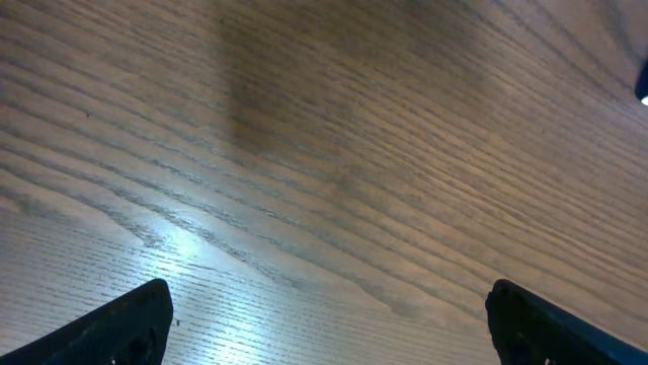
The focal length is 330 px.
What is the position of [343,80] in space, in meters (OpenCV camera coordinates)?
(0.010, -0.058, 0.187)

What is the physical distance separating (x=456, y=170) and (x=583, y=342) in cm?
15.9

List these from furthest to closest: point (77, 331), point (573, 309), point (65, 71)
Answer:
point (573, 309), point (65, 71), point (77, 331)

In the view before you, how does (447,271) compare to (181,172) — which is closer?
(181,172)

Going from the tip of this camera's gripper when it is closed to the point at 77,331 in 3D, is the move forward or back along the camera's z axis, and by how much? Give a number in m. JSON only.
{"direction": "back", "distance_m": 0.031}

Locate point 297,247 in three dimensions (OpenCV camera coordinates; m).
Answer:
(-0.018, 0.040, 0.201)

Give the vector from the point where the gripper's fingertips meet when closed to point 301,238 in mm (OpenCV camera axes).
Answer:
(-15, 0, 105)

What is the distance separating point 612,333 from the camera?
27.0 cm

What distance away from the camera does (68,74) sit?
6.31 inches

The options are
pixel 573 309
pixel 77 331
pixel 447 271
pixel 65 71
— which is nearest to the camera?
pixel 77 331

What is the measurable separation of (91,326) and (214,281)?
0.438 feet

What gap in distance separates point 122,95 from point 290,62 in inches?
3.47

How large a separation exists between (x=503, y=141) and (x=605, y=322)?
0.188 meters

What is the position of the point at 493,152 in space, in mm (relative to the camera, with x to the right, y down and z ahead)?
(109, -20, 214)

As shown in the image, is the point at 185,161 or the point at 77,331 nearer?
the point at 77,331

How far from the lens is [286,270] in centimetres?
20.3

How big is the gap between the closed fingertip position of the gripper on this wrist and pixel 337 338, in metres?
0.143

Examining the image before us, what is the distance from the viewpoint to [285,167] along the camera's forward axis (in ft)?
0.624

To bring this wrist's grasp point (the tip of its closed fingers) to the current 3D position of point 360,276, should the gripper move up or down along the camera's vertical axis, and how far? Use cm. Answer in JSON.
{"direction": "down", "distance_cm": 2.7}

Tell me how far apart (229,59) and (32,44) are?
0.090 meters

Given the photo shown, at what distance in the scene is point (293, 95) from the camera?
0.183m

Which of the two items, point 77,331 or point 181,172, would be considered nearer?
point 77,331

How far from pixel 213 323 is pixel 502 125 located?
8.72 inches

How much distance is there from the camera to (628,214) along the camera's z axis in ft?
0.812

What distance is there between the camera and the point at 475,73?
0.201 meters

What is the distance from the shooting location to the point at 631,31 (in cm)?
21.6

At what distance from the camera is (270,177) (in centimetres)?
19.0
